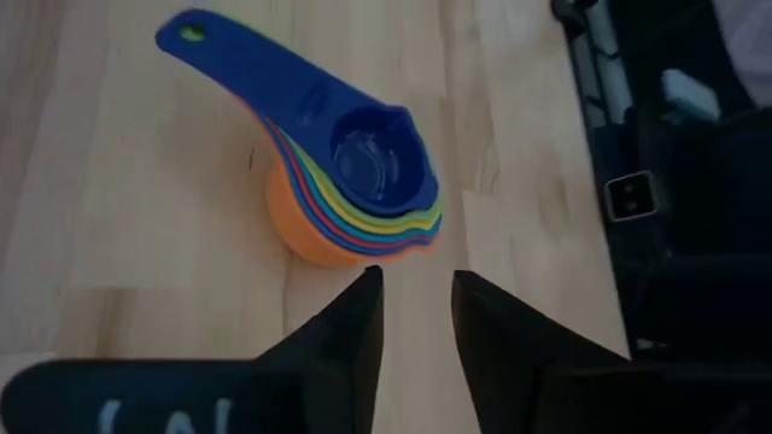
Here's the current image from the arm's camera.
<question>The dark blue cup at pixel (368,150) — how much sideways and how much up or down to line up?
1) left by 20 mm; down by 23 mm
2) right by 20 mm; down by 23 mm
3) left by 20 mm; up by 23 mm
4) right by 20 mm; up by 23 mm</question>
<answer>3) left by 20 mm; up by 23 mm</answer>
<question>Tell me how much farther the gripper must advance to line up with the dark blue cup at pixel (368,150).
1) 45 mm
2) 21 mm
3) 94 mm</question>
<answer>3) 94 mm</answer>
